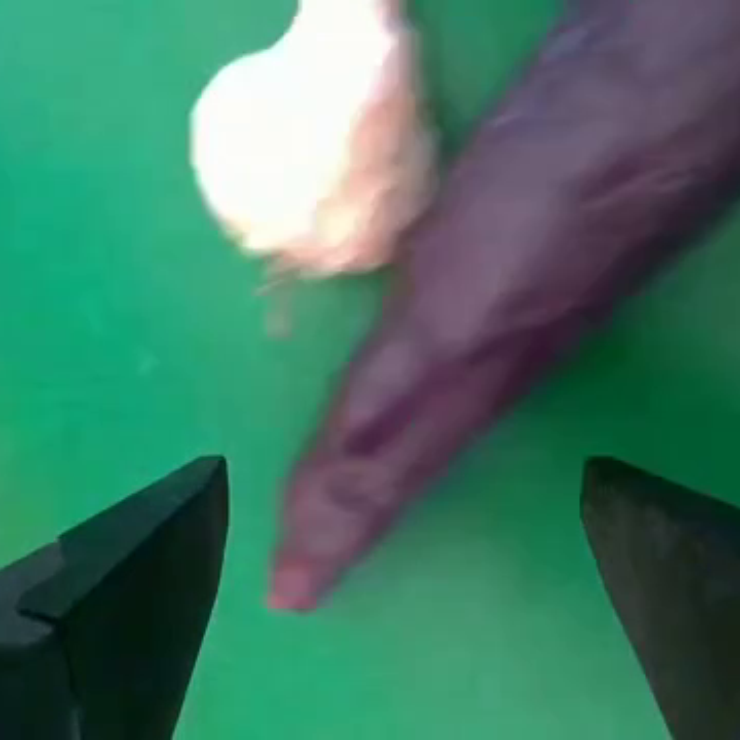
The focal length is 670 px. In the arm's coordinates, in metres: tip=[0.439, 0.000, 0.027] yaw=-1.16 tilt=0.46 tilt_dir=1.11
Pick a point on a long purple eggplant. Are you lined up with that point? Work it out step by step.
Long purple eggplant: pixel (675, 89)
Where the gripper would land: (417, 493)
Error right in the image ≈ 0.037 m
Error up in the image ≈ 0.056 m
Image right, in the arm's axes = (cos(yaw), sin(yaw)) = (cos(-1.16), sin(-1.16)) = (0.399, -0.917)
Image up, in the arm's axes = (-sin(yaw), cos(yaw)) = (0.917, 0.399)
Move = error right · image right + error up · image up = 0.037 · (0.399, -0.917) + 0.056 · (0.917, 0.399) = (0.066, -0.012) m
Goal = tip + move = (0.439, 0.000) + (0.066, -0.012) = (0.505, -0.012) m
Length of the move = √(0.066² + (-0.012)²) = 0.067 m
Lined up (within 0.02 m)? 0.067 ≥ 0.02, so no
